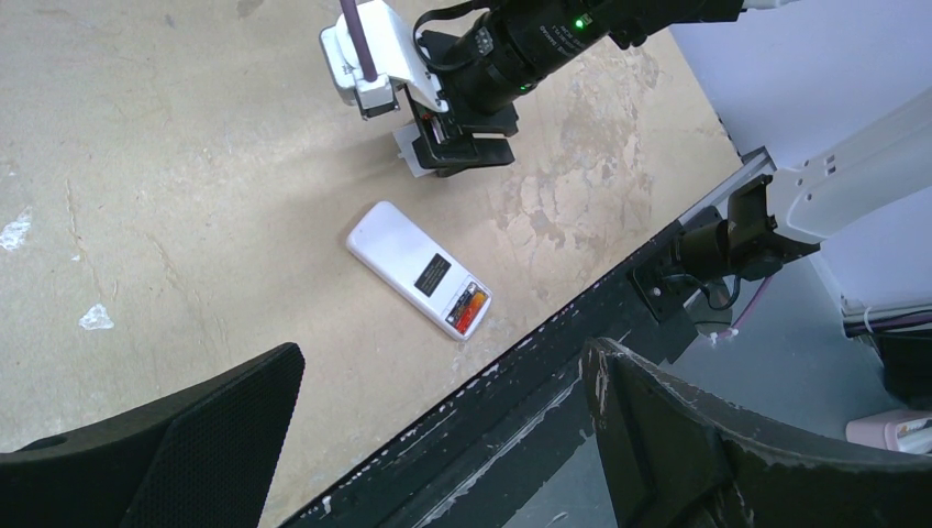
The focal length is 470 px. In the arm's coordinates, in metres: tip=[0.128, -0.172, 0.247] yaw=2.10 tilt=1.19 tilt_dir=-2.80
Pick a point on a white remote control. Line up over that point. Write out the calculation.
White remote control: at (386, 241)
Where the gripper would land: (319, 385)
Gap right in the image ≈ 0.038 m
Gap up in the image ≈ 0.114 m
Image right, in the arm's axes = (cos(yaw), sin(yaw)) = (cos(2.10), sin(2.10)) = (-0.505, 0.863)
Image up, in the arm's axes = (-sin(yaw), cos(yaw)) = (-0.863, -0.505)
Move = gap right · image right + gap up · image up = 0.038 · (-0.505, 0.863) + 0.114 · (-0.863, -0.505) = (-0.118, -0.025) m
Target = tip + move = (0.128, -0.172) + (-0.118, -0.025) = (0.010, -0.197) m
Distance to move = √((-0.118)² + (-0.025)²) = 0.121 m
Already lined up (within 0.02 m)? 0.121 ≥ 0.02, so no
